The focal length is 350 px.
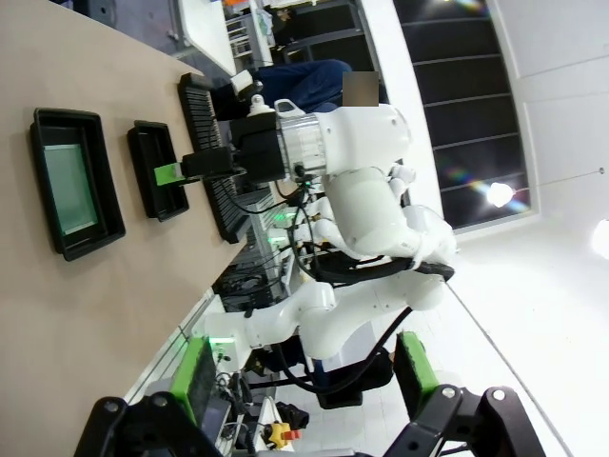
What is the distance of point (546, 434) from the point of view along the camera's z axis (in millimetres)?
1734

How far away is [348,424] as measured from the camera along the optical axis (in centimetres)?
259.1

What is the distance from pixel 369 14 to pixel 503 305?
4328 millimetres

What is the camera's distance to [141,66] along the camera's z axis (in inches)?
24.53

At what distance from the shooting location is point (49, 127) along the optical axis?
0.347 m

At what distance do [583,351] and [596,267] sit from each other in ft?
4.762

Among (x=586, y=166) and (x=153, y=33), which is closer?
(x=153, y=33)

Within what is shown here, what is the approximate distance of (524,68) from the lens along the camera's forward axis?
152.43 inches

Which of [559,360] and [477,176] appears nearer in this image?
[559,360]

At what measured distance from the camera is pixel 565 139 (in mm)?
3525

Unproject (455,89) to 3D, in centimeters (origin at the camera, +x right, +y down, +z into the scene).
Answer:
(228.1, -218.2, 454.3)

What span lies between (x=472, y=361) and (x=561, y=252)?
216.7cm

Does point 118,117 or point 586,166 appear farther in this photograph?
point 586,166

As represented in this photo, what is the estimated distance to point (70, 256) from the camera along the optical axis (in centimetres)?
33.9

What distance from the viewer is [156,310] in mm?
549

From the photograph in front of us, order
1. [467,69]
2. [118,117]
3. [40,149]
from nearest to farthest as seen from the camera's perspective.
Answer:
[40,149] < [118,117] < [467,69]

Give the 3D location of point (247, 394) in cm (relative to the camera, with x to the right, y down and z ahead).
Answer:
(-20.8, 59.3, 116.2)

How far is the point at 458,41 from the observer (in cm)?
432.5

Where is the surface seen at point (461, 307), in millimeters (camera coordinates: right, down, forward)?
(1772, 837, 3535)

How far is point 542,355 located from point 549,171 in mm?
2985

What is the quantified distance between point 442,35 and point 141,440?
566.6cm

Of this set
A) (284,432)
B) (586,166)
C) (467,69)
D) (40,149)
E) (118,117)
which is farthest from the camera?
(467,69)

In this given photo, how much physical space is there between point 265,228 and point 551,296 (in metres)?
3.155
